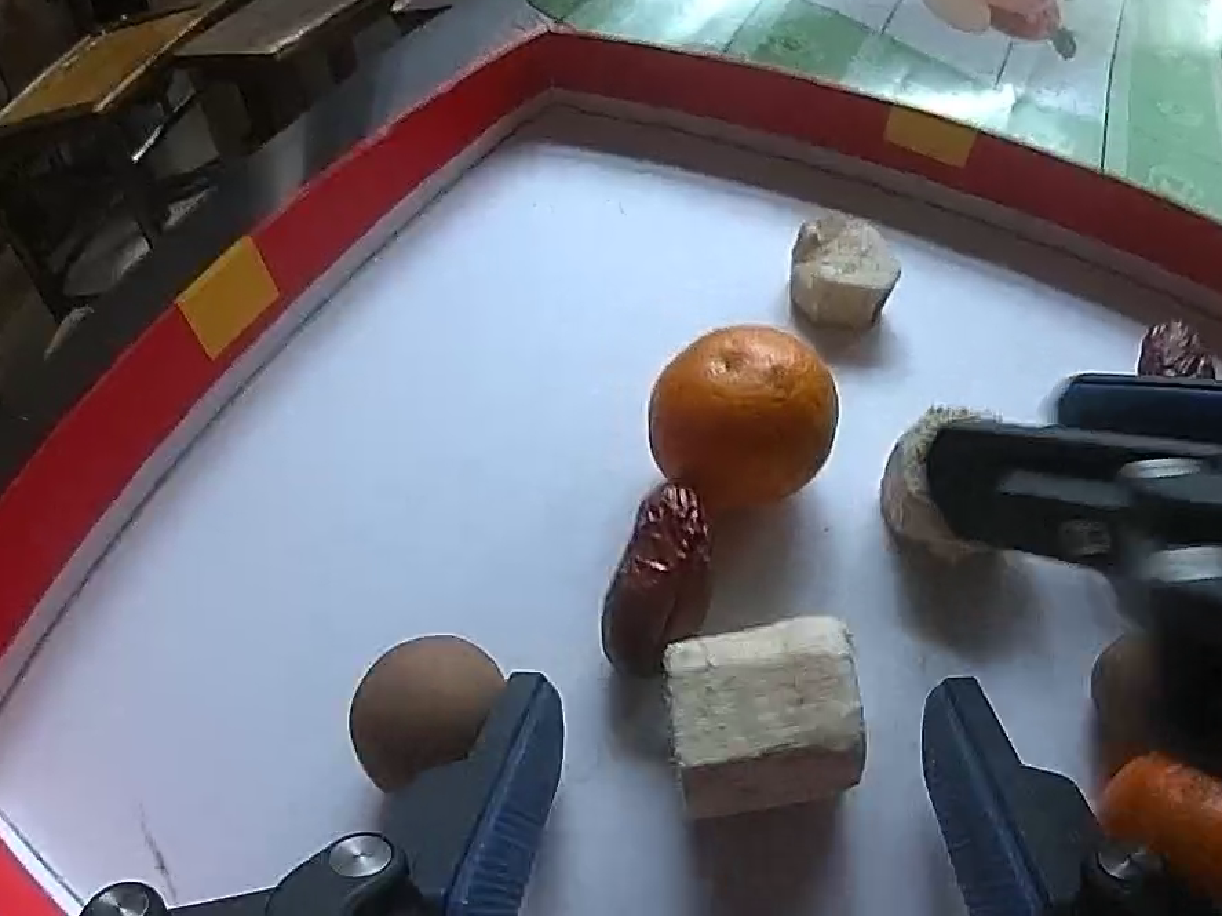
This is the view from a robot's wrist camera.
Would a small pan to the right move the brown ball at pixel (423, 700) closer to the edge of the picture?
1) yes
2) no
Answer: 1
Would a robot that believes the rectangular beige cake block at pixel (768, 712) is further right than the brown ball in this view be mistaken?
1) no
2) yes
Answer: 1
